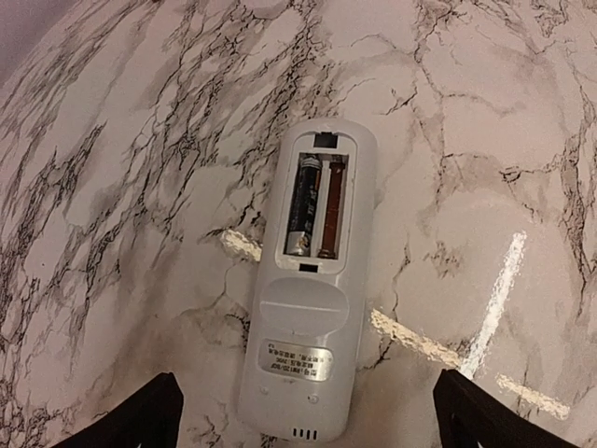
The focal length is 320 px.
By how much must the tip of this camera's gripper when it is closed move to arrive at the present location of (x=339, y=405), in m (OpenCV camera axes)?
(0.012, 0.013, 0.014)

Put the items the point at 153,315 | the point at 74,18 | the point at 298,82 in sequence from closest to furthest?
1. the point at 153,315
2. the point at 298,82
3. the point at 74,18

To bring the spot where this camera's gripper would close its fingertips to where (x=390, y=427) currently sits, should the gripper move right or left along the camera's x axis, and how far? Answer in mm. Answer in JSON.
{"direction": "right", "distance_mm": 36}

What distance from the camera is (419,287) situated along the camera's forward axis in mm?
129

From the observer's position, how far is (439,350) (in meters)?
0.120

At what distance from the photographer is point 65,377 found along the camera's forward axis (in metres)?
0.140

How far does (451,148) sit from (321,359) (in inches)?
4.66

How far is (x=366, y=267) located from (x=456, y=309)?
0.046 meters

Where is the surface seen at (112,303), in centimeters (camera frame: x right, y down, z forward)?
(-10.5, 4.0, 14.8)

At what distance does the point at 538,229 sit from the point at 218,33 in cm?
24.5

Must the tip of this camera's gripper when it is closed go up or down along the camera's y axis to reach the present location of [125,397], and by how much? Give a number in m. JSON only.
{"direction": "down", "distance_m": 0.035}

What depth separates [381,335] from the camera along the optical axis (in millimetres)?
126

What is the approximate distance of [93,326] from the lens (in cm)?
14.6

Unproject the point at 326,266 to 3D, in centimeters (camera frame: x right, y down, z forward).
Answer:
(0.8, 1.3, 11.8)

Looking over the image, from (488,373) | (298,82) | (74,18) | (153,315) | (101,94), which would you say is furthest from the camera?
(74,18)

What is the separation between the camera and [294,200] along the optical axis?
0.128m

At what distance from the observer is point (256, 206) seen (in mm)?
151

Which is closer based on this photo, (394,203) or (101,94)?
(394,203)

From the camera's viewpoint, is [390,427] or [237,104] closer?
[390,427]

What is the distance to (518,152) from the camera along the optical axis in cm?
13.9

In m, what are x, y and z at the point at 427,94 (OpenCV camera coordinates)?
(0.070, -0.076, 0.157)

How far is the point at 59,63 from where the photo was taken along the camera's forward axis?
0.800ft

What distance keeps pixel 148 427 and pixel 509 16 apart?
1.054ft

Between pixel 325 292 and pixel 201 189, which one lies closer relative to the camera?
pixel 325 292

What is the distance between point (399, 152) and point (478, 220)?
5.1cm

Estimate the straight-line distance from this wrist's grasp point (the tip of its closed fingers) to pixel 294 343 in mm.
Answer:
22

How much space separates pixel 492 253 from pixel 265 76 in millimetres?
160
